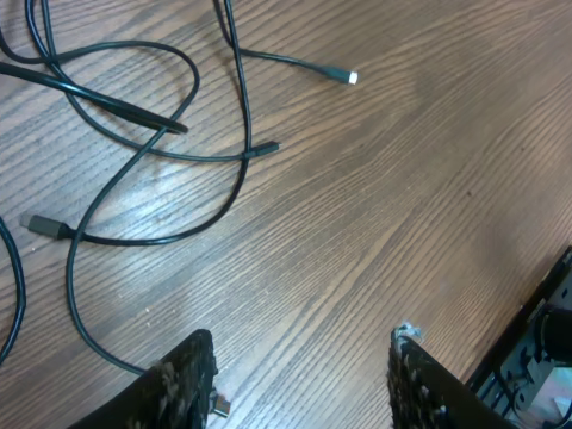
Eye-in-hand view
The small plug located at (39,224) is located 9.9 in from the end effector's fingertips.
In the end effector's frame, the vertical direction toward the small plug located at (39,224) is down.
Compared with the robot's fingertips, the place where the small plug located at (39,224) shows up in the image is higher.
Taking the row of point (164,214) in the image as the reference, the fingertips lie below it.
